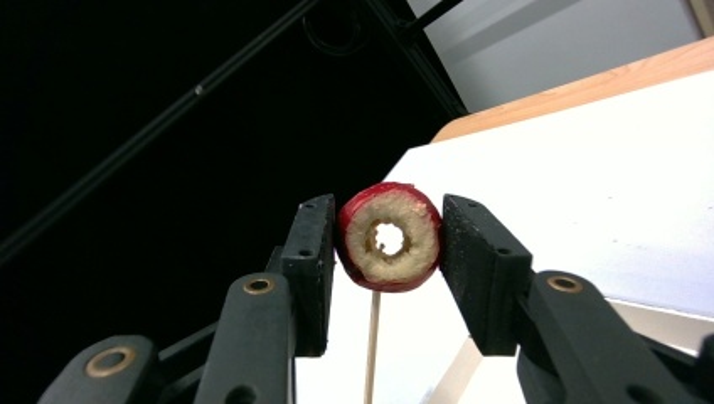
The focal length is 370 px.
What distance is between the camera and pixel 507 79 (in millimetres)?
1516

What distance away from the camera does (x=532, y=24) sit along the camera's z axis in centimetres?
134.3

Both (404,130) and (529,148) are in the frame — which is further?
(404,130)

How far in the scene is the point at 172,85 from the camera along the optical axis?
3.520 ft

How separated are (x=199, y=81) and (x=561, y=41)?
126.0cm

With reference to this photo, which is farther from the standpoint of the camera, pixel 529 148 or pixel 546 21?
pixel 546 21

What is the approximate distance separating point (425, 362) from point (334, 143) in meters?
1.120

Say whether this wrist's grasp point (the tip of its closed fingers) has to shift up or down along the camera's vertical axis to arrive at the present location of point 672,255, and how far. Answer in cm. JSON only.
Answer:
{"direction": "down", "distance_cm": 2.2}

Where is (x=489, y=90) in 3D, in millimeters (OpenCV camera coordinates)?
(578, -486, 1589)

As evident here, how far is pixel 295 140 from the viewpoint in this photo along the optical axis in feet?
4.122

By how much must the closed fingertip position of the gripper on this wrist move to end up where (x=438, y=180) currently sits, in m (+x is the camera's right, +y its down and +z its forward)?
(0.095, -0.032, 0.348)

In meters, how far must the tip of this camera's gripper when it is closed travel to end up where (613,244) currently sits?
0.189

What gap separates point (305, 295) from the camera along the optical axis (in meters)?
0.072

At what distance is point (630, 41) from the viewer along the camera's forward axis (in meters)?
1.211

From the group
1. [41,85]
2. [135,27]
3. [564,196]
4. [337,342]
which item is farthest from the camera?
[135,27]

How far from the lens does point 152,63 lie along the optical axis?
1.046 meters

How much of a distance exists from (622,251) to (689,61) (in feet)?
0.727

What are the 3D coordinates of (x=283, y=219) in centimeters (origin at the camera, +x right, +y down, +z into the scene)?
(-24.6, 6.1, 124.4)

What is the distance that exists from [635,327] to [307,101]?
1.209 m

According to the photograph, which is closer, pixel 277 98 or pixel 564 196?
pixel 564 196

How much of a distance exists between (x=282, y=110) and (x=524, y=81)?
983 millimetres

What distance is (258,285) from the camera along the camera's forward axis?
7.0 centimetres

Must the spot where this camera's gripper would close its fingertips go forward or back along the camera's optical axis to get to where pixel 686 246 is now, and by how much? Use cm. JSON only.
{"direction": "forward", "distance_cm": 8.3}

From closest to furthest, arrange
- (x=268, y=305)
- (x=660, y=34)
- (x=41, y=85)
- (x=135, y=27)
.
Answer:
(x=268, y=305), (x=41, y=85), (x=135, y=27), (x=660, y=34)

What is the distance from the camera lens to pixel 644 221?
0.223m

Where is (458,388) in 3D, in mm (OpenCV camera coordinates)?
(62, 112, 219)

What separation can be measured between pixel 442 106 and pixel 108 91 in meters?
1.105
